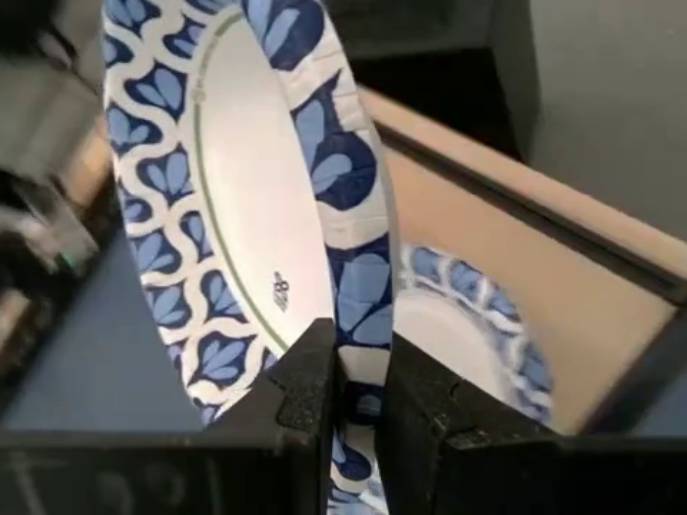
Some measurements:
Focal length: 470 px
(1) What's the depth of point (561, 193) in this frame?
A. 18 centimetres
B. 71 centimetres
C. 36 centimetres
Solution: C. 36 centimetres
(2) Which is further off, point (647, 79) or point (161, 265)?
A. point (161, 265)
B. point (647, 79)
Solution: B. point (647, 79)
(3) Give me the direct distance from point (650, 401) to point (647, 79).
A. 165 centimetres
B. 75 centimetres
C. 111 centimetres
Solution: C. 111 centimetres
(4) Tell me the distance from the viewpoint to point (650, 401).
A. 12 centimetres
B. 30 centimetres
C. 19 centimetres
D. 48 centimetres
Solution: B. 30 centimetres
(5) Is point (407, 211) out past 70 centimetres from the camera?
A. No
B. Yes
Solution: A. No
